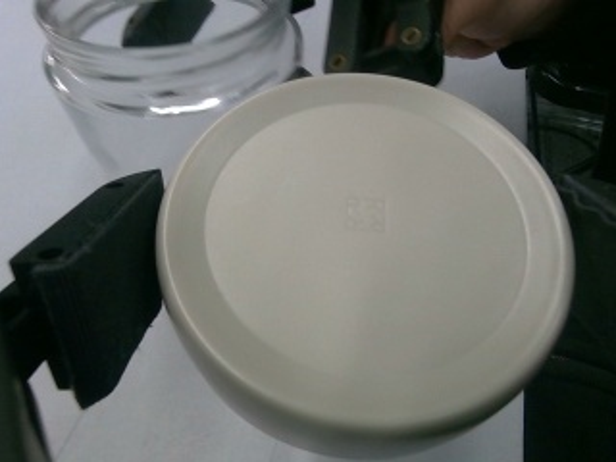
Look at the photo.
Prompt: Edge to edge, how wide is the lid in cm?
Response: 8.0

